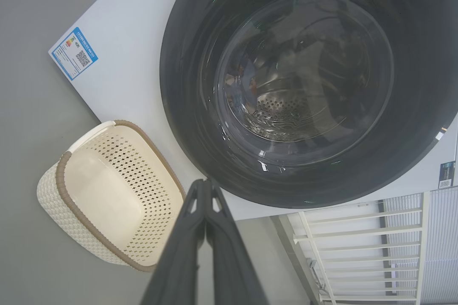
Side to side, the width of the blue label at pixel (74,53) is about 6.9 centimeters.
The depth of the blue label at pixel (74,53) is 42.5 centimeters.
